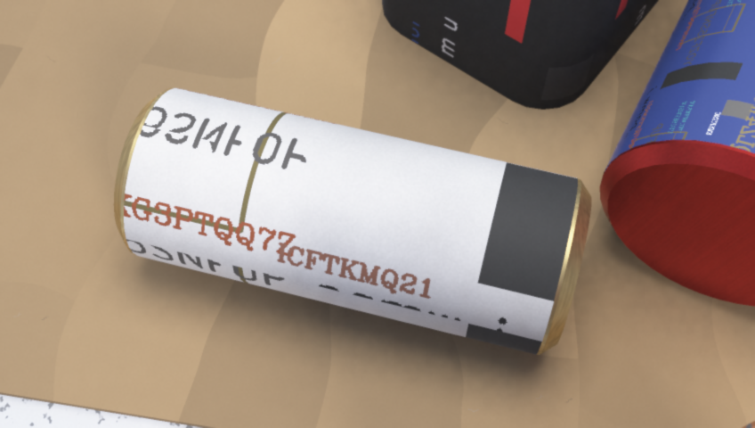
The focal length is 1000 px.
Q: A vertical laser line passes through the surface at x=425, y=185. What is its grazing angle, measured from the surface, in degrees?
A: 86
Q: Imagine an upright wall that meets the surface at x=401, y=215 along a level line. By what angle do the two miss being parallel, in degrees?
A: 72
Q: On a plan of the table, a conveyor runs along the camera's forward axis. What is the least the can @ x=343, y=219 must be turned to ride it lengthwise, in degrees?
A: 75
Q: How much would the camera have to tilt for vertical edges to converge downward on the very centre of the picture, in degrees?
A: 29
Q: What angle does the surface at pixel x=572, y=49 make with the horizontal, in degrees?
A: 90
